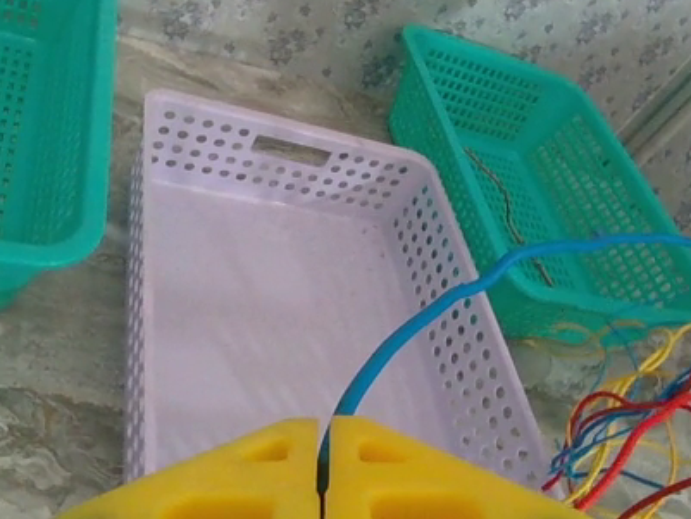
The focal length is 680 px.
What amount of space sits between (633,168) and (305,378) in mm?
445

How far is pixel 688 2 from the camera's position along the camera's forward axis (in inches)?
31.38

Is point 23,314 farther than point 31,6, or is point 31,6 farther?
point 31,6

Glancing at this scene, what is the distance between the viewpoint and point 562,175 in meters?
0.786

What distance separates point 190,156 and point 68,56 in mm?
122

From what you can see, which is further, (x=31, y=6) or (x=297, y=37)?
(x=297, y=37)

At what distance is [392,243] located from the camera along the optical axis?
0.605 m

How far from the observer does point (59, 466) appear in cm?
37.4

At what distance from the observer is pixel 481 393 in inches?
19.02

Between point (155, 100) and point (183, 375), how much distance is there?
0.631 feet

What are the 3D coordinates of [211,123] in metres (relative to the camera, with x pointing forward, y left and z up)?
(0.501, 0.102, 0.103)

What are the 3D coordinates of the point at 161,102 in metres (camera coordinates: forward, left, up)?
(0.473, 0.133, 0.113)

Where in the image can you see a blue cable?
(435, 309)

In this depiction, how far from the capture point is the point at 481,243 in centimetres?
53.1

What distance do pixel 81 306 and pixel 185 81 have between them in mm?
279

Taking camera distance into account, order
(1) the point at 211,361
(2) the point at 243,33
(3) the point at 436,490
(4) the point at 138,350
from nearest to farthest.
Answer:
(3) the point at 436,490
(4) the point at 138,350
(1) the point at 211,361
(2) the point at 243,33

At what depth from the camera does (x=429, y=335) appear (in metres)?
0.542

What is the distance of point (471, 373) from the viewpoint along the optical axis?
49.4cm
